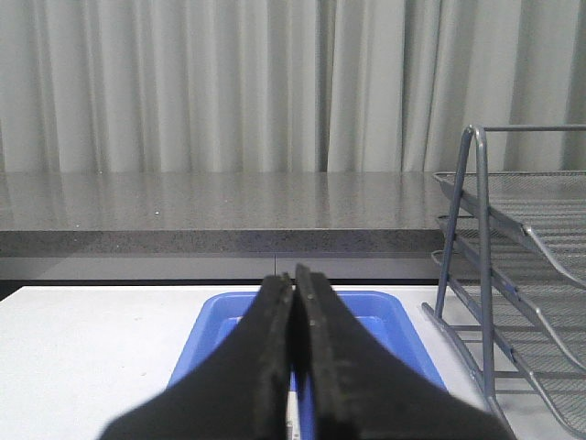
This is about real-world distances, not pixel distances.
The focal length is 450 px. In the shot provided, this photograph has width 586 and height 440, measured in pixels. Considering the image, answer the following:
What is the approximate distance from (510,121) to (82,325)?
45.65 inches

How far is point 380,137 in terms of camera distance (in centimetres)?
129.2

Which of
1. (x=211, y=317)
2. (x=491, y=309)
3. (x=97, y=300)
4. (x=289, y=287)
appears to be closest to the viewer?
(x=289, y=287)

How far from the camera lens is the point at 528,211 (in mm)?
592

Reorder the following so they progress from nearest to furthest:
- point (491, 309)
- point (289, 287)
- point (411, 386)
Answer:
point (411, 386)
point (289, 287)
point (491, 309)

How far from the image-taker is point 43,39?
1268mm

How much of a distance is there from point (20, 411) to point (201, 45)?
1041 millimetres

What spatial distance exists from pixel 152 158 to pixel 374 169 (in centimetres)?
67.0

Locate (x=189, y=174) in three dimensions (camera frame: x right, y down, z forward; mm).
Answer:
(-305, -73, 1309)

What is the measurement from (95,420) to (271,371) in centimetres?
44.9

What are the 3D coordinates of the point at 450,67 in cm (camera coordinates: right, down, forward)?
(42.7, -36.1, 123.5)

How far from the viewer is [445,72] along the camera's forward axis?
48.57 inches

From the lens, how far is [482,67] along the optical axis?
1.26 meters

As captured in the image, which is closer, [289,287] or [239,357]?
[239,357]

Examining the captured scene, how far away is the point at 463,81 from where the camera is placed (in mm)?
1281

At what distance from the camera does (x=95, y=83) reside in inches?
51.64

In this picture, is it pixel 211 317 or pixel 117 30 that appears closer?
pixel 211 317

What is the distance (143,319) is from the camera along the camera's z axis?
0.64m

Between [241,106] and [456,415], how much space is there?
130.8cm

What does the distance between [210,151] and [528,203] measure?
0.92 meters

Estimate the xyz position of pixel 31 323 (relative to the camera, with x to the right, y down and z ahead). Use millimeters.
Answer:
(-363, 171, 628)

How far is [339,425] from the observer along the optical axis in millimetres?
62

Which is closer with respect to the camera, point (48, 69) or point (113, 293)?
point (113, 293)
